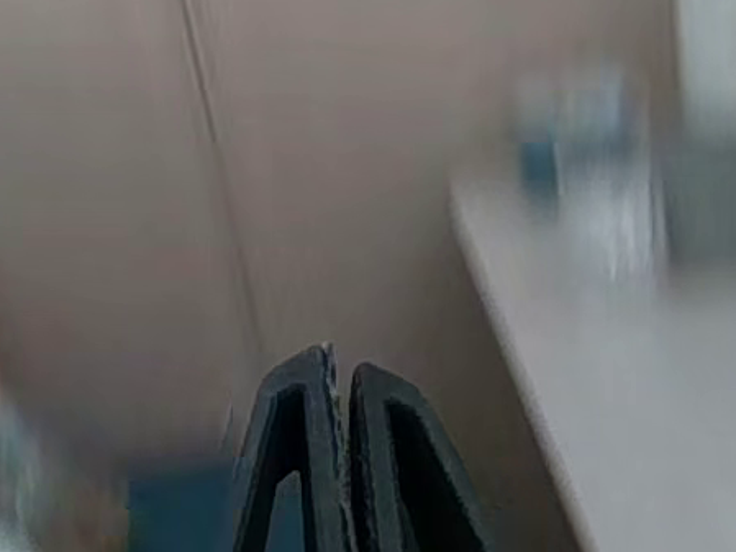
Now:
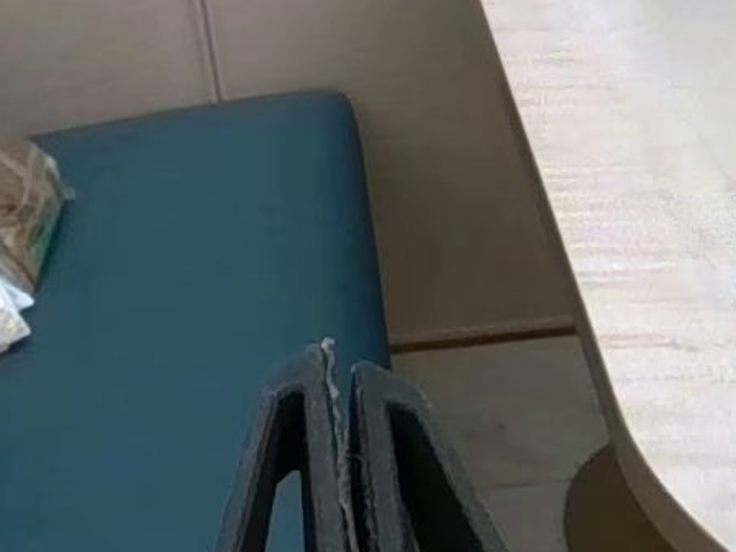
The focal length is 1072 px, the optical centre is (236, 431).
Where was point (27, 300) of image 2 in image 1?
out of view
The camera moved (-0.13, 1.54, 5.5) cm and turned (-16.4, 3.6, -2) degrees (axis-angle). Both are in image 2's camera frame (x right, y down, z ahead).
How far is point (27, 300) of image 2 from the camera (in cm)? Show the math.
Same point in image 1: out of view, so can't triangulate
Depth by eye ~ 117.2 cm
